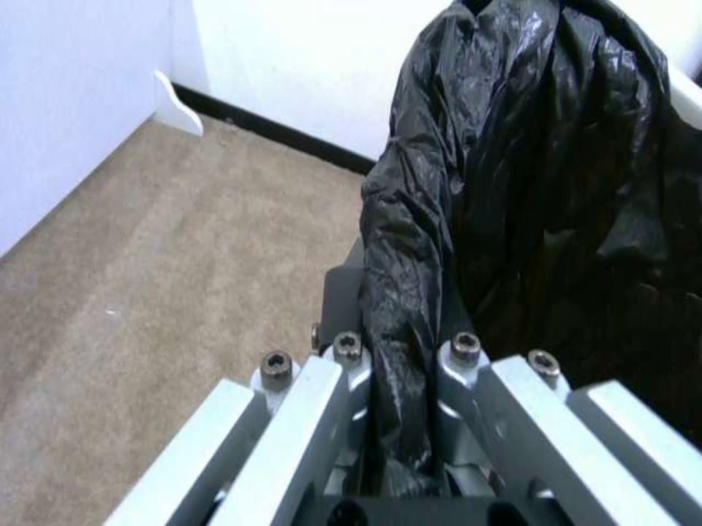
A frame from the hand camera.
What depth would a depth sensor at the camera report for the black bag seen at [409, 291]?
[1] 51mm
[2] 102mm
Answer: 2
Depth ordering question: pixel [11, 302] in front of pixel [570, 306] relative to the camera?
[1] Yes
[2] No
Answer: 2
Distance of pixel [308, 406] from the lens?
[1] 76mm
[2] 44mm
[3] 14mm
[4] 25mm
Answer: 1
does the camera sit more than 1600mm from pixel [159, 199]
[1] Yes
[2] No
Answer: 2
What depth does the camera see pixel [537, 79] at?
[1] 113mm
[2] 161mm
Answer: 2
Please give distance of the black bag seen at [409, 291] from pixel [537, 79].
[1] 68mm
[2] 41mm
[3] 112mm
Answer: 3
